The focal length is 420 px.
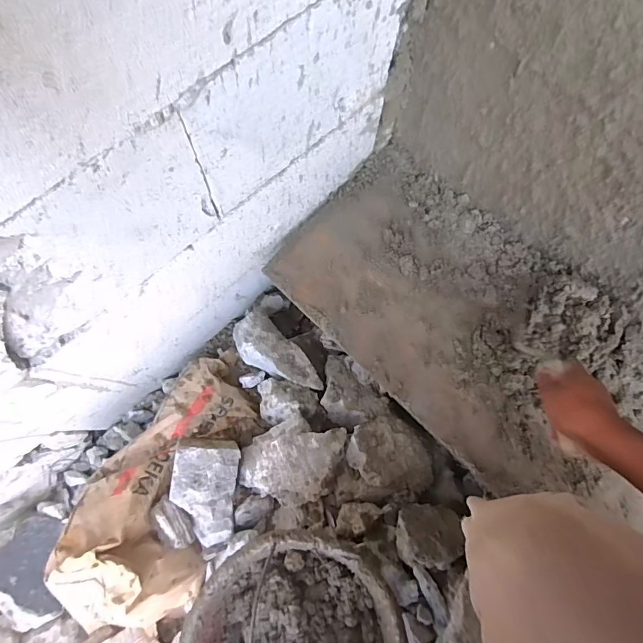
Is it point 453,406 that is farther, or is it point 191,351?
point 191,351

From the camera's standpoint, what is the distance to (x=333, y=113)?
549 millimetres

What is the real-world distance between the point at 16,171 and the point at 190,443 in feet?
1.686

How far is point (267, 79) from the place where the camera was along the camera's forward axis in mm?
405

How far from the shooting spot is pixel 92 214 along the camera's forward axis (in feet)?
1.226

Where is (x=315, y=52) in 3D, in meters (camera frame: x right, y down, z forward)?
(-0.006, -0.277, 0.429)

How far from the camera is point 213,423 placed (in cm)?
76.1

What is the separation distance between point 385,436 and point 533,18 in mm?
554

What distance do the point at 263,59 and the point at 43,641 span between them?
90.5cm

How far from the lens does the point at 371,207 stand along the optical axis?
28.77 inches

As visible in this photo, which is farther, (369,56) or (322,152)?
(322,152)

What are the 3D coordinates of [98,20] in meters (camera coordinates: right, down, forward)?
(-0.138, -0.186, 0.258)

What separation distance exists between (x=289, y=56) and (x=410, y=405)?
0.484 meters

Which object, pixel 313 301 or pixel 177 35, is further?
pixel 313 301

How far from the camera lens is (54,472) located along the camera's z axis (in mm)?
787

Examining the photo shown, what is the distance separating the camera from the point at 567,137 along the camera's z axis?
1.629 ft

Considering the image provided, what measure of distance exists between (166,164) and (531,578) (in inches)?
18.91

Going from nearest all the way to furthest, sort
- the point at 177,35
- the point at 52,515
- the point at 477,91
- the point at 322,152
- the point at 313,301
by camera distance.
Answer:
the point at 177,35, the point at 477,91, the point at 322,152, the point at 313,301, the point at 52,515

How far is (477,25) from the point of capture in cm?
47.7

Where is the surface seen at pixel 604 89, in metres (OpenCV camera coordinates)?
(0.290, -0.237, 0.426)

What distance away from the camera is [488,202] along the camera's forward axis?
2.194 feet

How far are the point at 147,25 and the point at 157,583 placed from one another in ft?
2.265

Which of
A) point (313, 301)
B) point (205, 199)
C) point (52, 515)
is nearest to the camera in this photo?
point (205, 199)
